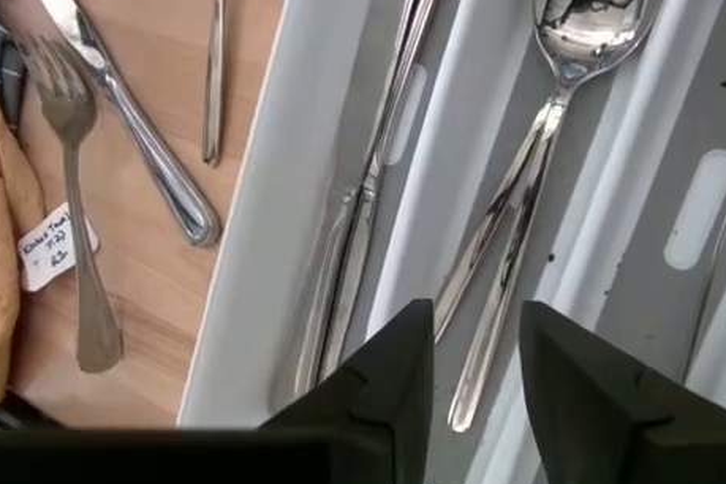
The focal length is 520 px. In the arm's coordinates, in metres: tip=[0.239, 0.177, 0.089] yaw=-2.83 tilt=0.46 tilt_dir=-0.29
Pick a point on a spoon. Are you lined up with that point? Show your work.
Spoon: at (563, 108)
Going straight down, the gripper lands at: (553, 256)
Gap right in the image: about 0.002 m
Gap up in the image: about 0.056 m
Image right, in the arm's axes = (cos(yaw), sin(yaw)) = (cos(-2.83), sin(-2.83)) = (-0.952, -0.307)
Image up, in the arm's axes = (-sin(yaw), cos(yaw)) = (0.307, -0.952)
Move = gap right * image right + gap up * image up = 0.002 * (-0.952, -0.307) + 0.056 * (0.307, -0.952) = (0.015, -0.054) m
Target = tip + move = (0.239, 0.177) + (0.015, -0.054) = (0.254, 0.123) m
Distance to move = sqrt(0.015^2 + (-0.054)^2) = 0.056 m
Lined up (within 0.02 m)? 0.056 >= 0.02, so no
